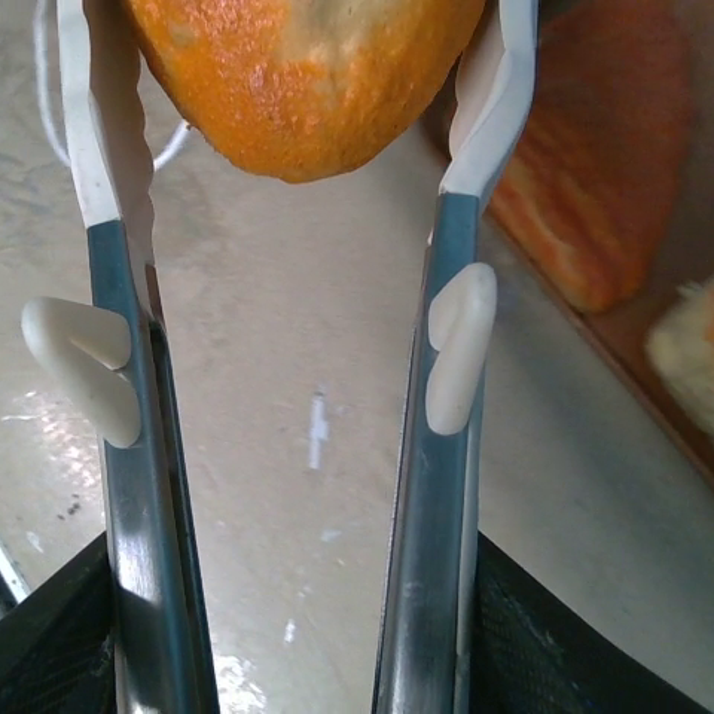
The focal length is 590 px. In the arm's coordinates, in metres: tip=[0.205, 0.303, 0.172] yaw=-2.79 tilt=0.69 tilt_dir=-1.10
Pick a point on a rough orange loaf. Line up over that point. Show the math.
Rough orange loaf: at (298, 88)
Spot straight below the gripper: (326, 501)
Error right in the picture: about 0.003 m
Error up in the picture: about 0.081 m
Picture right, in the arm's axes = (cos(yaw), sin(yaw)) = (cos(-2.79), sin(-2.79)) = (-0.939, -0.344)
Picture up, in the arm's axes = (-sin(yaw), cos(yaw)) = (0.344, -0.939)
Move = error right * picture right + error up * picture up = 0.003 * (-0.939, -0.344) + 0.081 * (0.344, -0.939) = (0.025, -0.077) m
Goal = tip + move = (0.205, 0.303) + (0.025, -0.077) = (0.230, 0.226) m
Length of the move = sqrt(0.025^2 + (-0.077)^2) = 0.081 m
Lined up before moving (within 0.02 m)? 0.081 >= 0.02, so no
